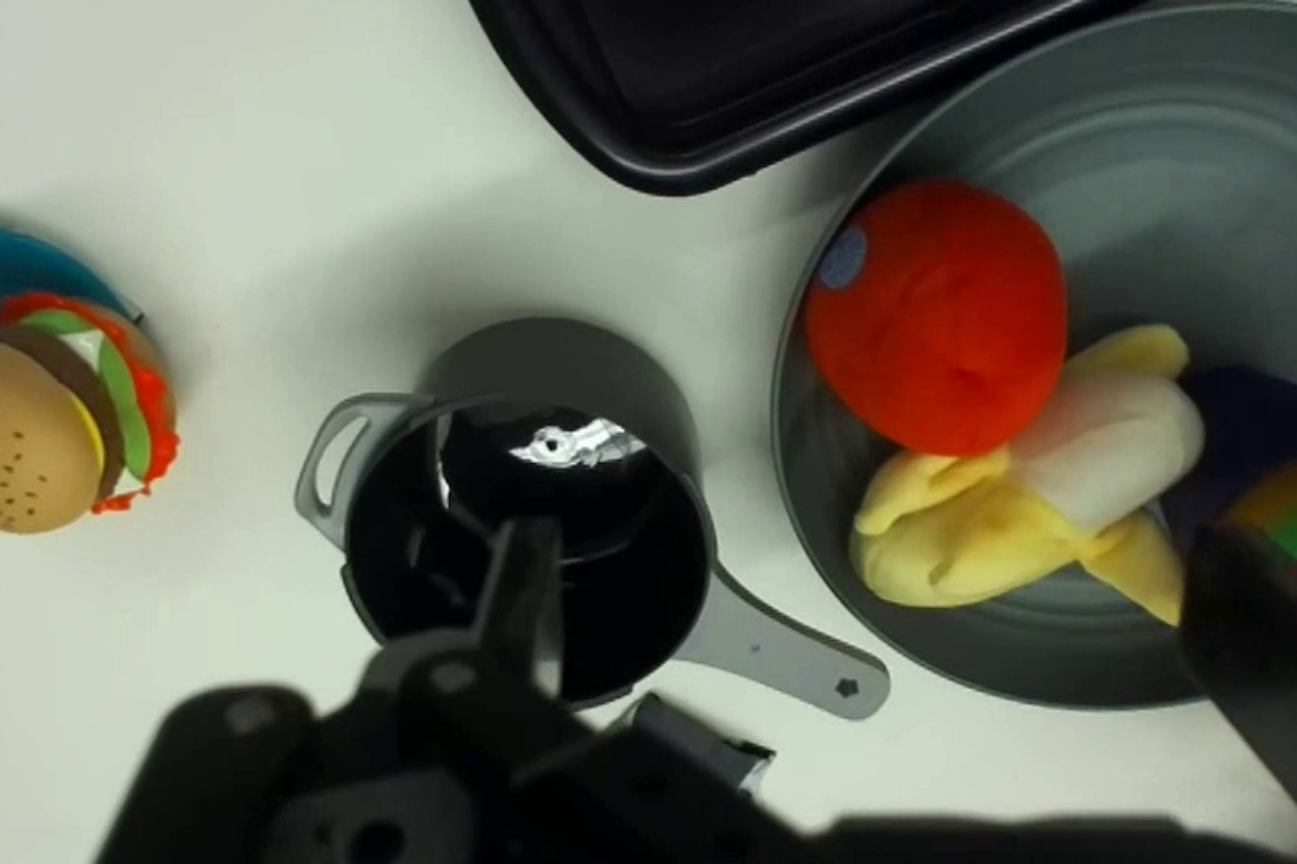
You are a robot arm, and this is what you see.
will need to grip the red plush ball @ column 936, row 296, how wide is it
Options: 15.1 cm | 59.4 cm | 30.0 cm | 7.6 cm
=> 7.6 cm
farther from camera: the black pot or the grey plate?
Options: the grey plate | the black pot
=> the black pot
Quick check: how far is the red plush ball @ column 936, row 296 from the grey plate @ column 1280, row 182?
Options: 13.9 cm | 6.6 cm
=> 13.9 cm
how far between the black pot @ column 444, row 477 and the yellow plush @ column 972, row 522
Options: 39.0 cm | 80.4 cm | 18.9 cm
=> 18.9 cm
